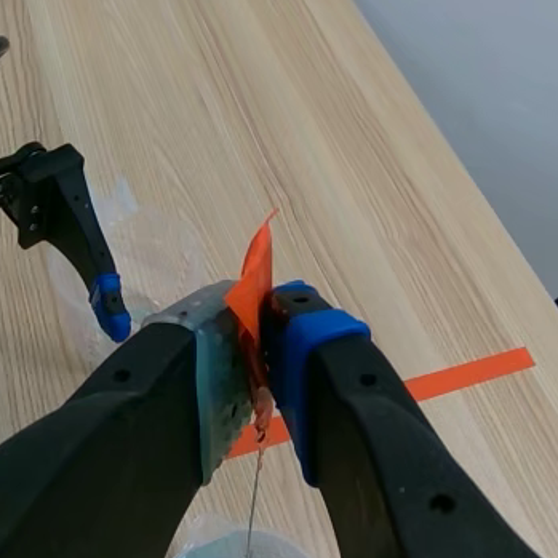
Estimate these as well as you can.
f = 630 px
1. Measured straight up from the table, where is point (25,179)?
19.8 cm
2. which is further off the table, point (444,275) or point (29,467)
point (29,467)
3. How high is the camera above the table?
42.5 cm
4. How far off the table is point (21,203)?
18.2 cm
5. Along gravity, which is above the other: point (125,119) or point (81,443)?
point (81,443)
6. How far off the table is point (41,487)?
35.5 cm
